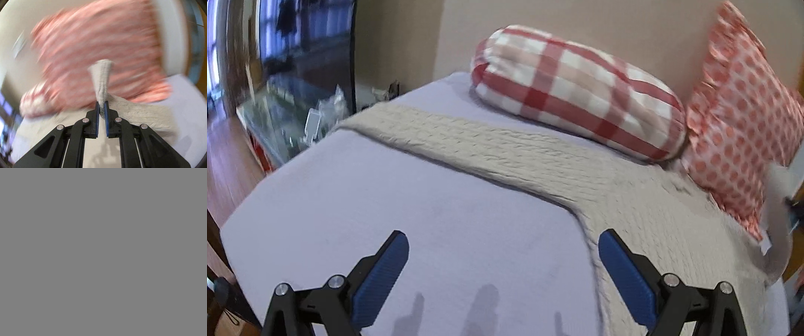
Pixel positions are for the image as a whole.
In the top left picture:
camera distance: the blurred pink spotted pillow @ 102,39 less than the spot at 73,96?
Yes.

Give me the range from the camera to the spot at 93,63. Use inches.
9.3 in.

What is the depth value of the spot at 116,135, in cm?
6.4 cm.

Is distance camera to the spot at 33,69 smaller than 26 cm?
No.

